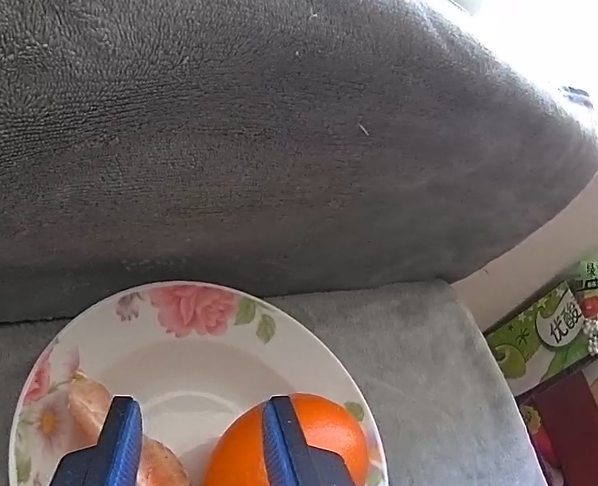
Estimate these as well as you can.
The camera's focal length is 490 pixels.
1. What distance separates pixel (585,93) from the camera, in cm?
32.5
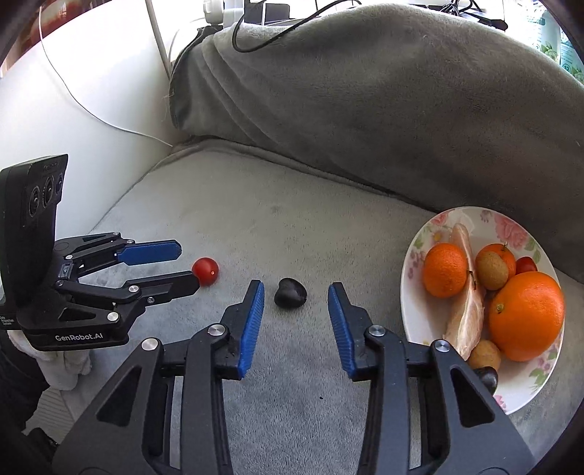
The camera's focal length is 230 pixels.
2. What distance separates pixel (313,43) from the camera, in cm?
13.7
